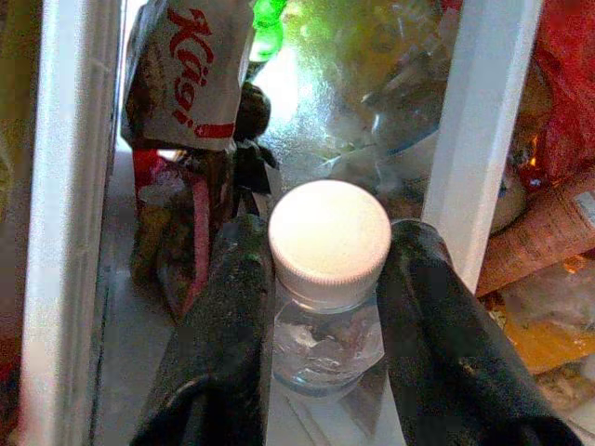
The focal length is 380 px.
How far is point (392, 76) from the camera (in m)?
0.33
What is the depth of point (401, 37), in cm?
33.0
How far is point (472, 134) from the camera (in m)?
0.17
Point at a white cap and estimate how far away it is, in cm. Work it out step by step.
Pixel: (329, 228)
Opposite edges: (329, 180), (329, 311)
Size in the image = 311 - 180 = 131 px
Real size: about 3.1 cm
Depth = focal length * real size / size in the image = 380 * 3.1 / 131 = 9.0 cm
